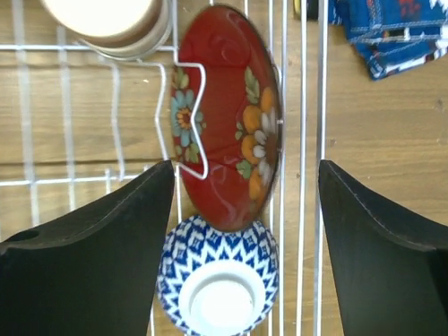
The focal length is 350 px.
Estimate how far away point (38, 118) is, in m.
0.30
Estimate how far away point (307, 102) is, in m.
0.34
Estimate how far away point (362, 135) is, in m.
0.35
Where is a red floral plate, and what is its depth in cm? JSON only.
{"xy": [237, 116], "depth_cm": 23.5}
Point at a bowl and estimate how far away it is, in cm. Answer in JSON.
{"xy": [218, 277], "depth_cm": 27.0}
